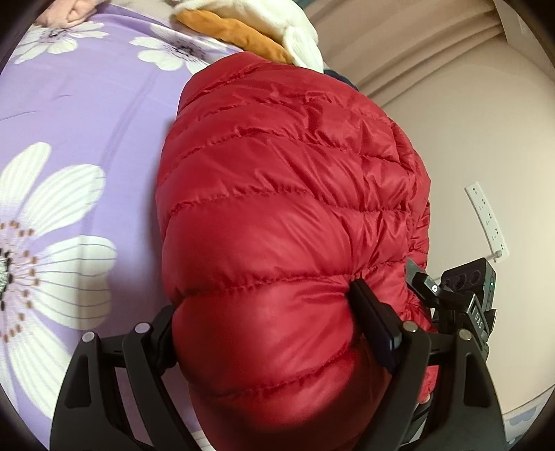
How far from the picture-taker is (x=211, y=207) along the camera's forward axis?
78 millimetres

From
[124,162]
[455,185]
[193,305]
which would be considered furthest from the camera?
[455,185]

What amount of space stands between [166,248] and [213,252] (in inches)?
1.12

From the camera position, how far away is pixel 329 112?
0.101 m

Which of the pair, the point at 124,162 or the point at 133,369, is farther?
the point at 124,162

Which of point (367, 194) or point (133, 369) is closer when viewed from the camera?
point (133, 369)

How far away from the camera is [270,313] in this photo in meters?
0.068

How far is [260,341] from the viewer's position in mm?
64

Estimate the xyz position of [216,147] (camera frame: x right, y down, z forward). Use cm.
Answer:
(-2.7, -3.6, 8.8)

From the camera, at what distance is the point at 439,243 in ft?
3.135

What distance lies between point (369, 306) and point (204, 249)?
2.85 inches

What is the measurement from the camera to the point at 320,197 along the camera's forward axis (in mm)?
89

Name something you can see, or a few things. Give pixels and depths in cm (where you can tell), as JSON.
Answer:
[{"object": "purple floral sheet", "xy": [87, 114]}, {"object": "folded red puffer jacket", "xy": [288, 194], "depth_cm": 8.3}]

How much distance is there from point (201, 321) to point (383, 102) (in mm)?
1730

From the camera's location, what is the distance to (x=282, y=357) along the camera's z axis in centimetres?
6.4

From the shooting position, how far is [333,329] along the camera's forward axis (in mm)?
79

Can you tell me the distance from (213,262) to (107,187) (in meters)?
0.106

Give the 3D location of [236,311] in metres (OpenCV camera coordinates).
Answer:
(-0.014, 0.028, 0.067)
